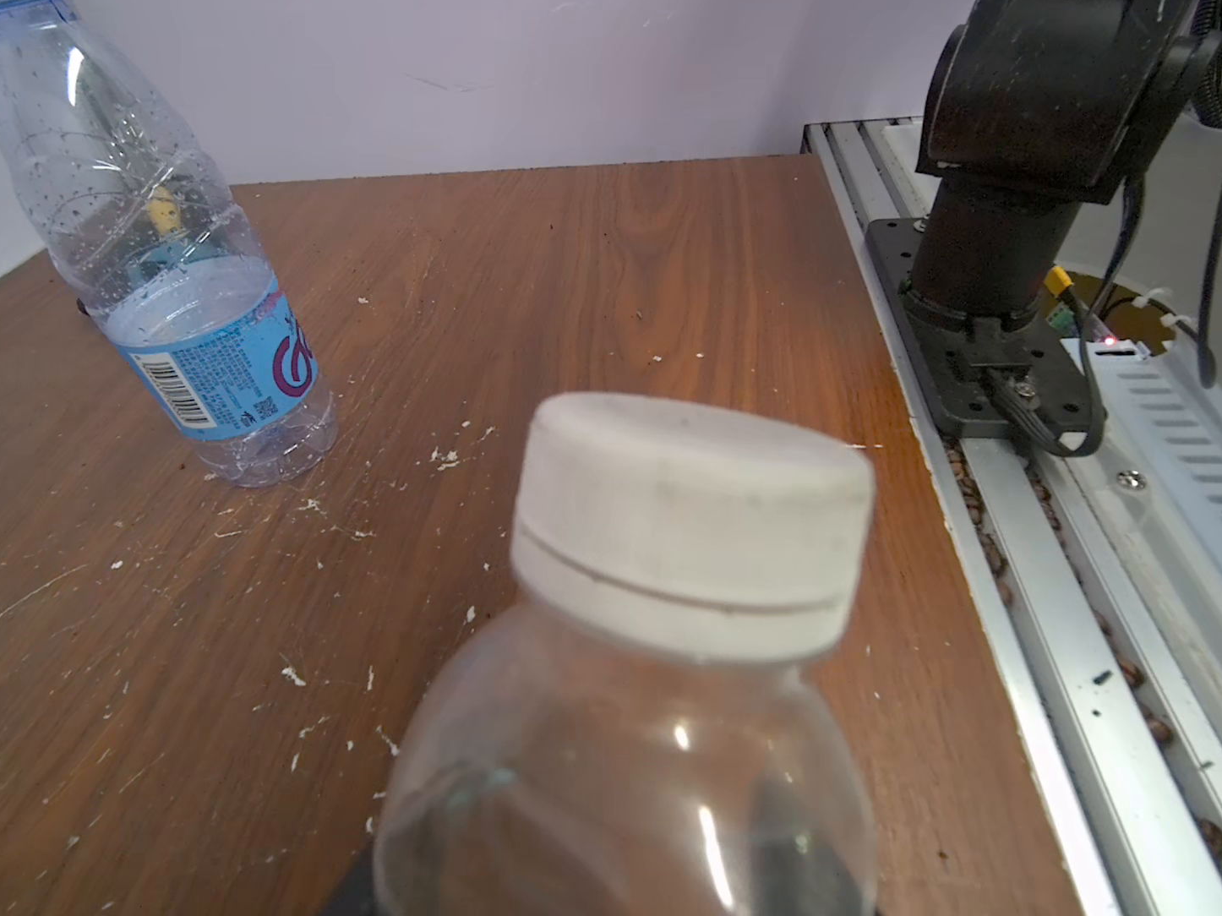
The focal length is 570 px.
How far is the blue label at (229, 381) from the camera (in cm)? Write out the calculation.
True size ≈ 4.4 cm
Opposite edges: (208, 333), (251, 430)
Size in the image = sqrt((251 - 208)^2 + (430 - 333)^2) = 106 px
Depth = focal length * true size / size in the image = 570 * 4.4 / 106 = 23.7 cm
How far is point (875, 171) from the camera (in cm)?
46.2
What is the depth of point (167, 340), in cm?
22.7
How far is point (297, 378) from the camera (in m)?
0.272
